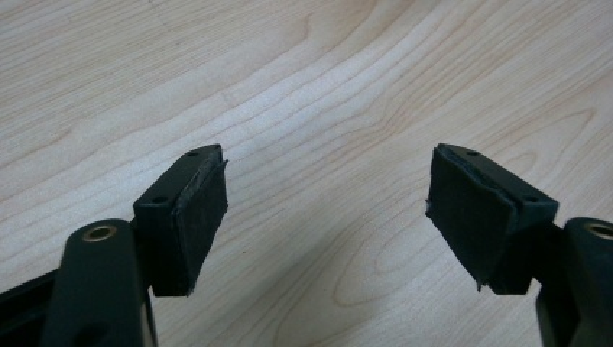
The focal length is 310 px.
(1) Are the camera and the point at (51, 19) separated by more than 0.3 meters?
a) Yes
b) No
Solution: b)
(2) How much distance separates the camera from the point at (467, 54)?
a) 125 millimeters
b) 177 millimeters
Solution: b)
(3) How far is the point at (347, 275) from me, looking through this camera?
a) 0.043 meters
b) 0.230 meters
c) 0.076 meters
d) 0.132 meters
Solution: d)
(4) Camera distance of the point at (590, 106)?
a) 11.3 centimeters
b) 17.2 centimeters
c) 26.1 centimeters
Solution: b)
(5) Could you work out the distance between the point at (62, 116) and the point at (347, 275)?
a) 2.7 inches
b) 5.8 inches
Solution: b)
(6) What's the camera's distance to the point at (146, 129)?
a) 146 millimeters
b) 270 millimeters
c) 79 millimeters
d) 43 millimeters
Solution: a)
